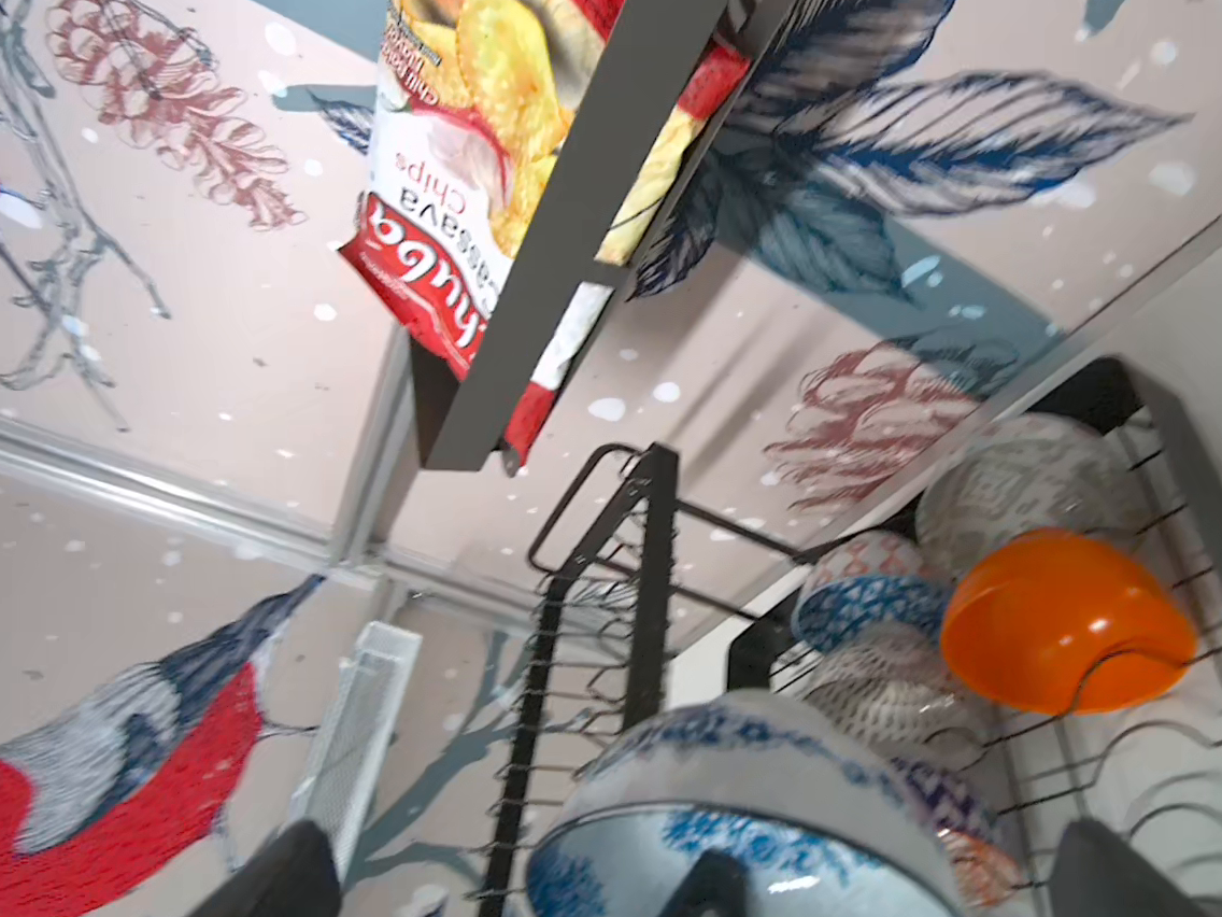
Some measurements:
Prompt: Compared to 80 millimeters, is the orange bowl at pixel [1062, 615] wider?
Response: yes

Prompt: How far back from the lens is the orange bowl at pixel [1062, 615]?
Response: ~37.4 centimeters

